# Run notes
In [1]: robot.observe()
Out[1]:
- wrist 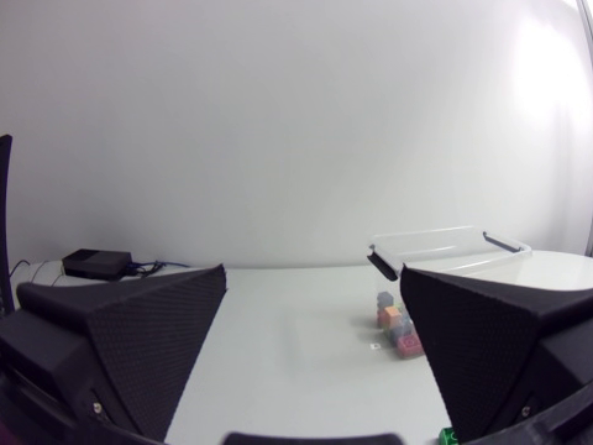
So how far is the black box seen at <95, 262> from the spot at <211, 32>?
They're about 75.9 centimeters apart.

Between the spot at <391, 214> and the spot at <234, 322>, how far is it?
Straight line: 53.1 centimeters.

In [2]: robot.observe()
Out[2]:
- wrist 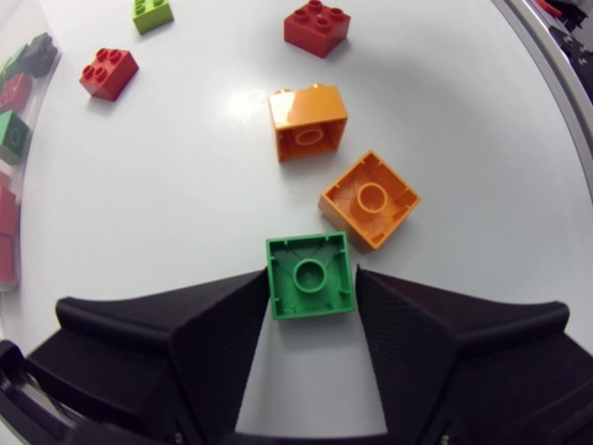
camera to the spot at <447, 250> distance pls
Roughly 13.0 centimeters from the viewpoint.

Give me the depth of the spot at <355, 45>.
It's 15.9 centimeters away.

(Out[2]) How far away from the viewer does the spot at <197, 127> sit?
Around 14.3 centimeters.

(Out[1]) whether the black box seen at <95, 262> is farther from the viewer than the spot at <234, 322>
yes

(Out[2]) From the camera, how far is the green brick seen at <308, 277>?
Close to 10.7 centimeters.

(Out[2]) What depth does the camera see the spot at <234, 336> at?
Roughly 7.2 centimeters.

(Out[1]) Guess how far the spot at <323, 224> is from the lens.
Roughly 80.4 centimeters.

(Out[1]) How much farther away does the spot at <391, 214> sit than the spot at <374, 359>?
37.1 centimeters more distance.

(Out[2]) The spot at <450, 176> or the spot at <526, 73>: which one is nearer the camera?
The spot at <450, 176> is in front.

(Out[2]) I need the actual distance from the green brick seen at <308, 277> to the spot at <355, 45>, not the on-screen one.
It comes to 15.4 centimeters.

